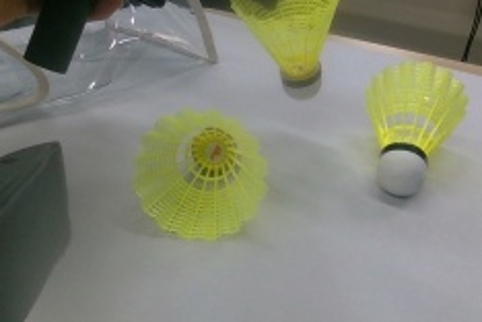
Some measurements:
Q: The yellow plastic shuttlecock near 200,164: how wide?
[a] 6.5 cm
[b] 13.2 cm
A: a
